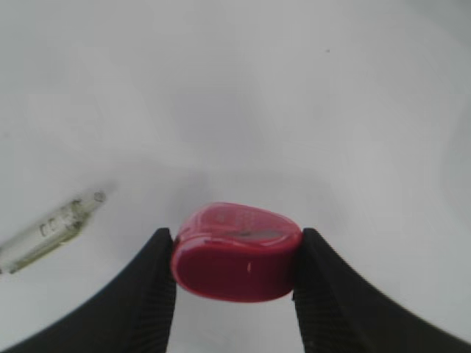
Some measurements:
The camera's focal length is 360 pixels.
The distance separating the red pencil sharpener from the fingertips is 0.8 in.
